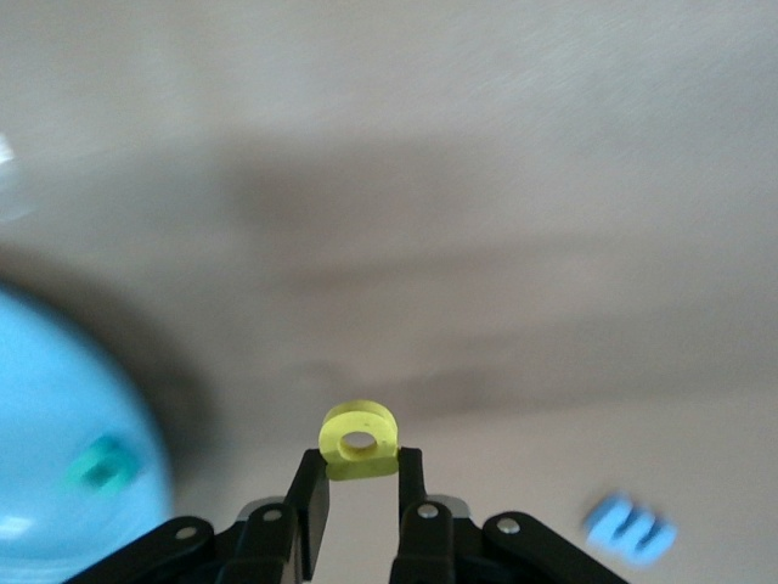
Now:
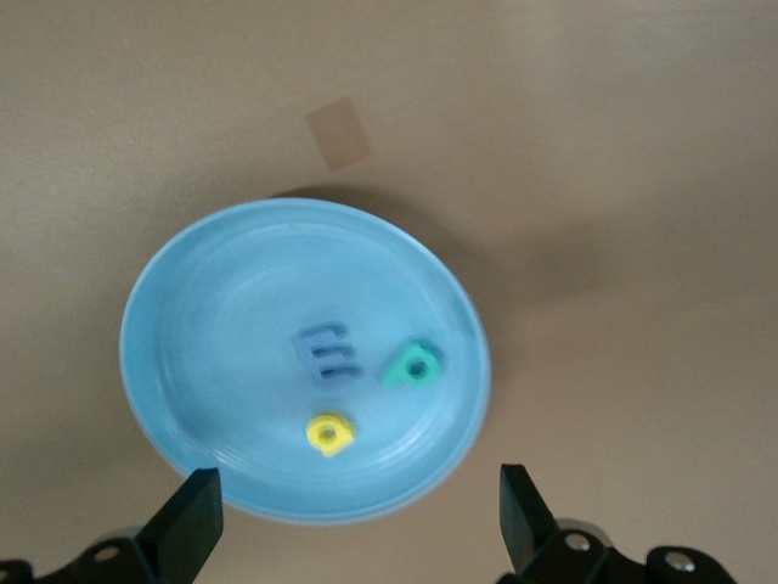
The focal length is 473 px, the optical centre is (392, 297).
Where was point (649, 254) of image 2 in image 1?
[386, 380]
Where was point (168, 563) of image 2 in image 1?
on the gripper
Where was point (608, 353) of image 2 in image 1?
[344, 485]
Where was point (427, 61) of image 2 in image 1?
[87, 112]
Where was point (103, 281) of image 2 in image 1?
out of view
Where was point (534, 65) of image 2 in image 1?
[223, 134]
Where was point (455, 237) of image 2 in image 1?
[145, 329]
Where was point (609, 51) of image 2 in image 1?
[318, 129]
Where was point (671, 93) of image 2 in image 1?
[400, 190]
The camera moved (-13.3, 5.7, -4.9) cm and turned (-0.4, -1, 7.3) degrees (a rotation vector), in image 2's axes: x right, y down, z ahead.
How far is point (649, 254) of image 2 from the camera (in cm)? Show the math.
Same point in image 1: (386, 380)
Lens distortion: small
With the camera's turn undone = (386, 380) rotated by (0.4, 1, -7.3) degrees = (405, 376)
Shift in x = 405 - 649 = -244 px
Pixels from centre = 405 - 392 = 13 px
Depth = (focal length * move right - pixels from centre * move ahead) / shift = (473 * (-13.3) - 13 * (-4.9)) / (-244) = (-6290.9 - (-63.7)) / (-244) = -6227.2 / (-244) = 25.5 cm
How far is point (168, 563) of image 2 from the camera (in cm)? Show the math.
Same point in image 1: it moves with the camera, so can't triangulate
Estimated depth ~ 11.5 cm
